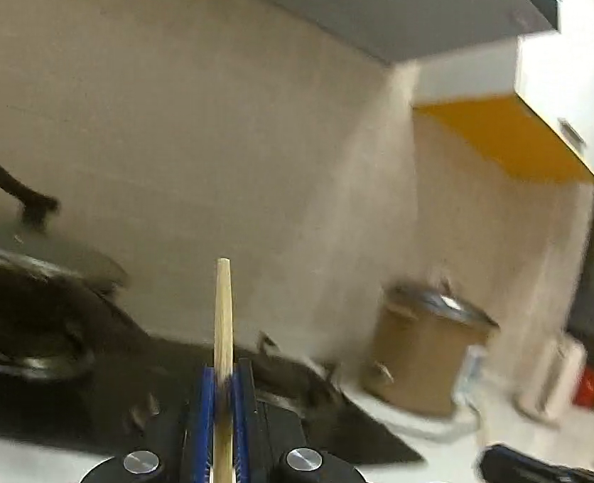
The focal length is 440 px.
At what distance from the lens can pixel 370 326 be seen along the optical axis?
1.143 m

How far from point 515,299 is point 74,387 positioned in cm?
126.6

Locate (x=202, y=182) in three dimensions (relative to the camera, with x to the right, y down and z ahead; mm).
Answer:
(-194, -123, 883)

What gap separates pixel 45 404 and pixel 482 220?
4.166 feet

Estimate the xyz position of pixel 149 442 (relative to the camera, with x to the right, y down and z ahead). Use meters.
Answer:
(-0.030, 0.043, 0.082)

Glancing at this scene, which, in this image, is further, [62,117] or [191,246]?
[191,246]

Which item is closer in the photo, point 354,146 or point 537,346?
point 354,146

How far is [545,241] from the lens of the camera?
122.5cm

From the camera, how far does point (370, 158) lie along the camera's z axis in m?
1.068

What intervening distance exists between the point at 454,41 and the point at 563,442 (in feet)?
3.198

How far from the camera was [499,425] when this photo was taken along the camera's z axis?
2.955 ft

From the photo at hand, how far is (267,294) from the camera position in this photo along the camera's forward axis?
988 millimetres

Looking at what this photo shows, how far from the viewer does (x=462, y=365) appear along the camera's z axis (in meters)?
0.809

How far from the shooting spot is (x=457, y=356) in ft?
2.645

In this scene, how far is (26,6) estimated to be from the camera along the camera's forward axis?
0.655m

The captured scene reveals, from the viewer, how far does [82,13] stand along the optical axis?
71.3 cm

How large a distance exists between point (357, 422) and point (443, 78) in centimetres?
83.2

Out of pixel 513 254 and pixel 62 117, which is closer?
pixel 62 117

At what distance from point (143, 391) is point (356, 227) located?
689mm

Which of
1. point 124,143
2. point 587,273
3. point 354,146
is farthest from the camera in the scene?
point 587,273

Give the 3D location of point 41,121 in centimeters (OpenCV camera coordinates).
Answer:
(-47.9, -23.9, 71.2)

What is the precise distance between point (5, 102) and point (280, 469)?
34.15 inches

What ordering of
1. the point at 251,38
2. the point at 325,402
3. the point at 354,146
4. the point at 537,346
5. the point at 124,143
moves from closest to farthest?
the point at 325,402, the point at 124,143, the point at 251,38, the point at 354,146, the point at 537,346
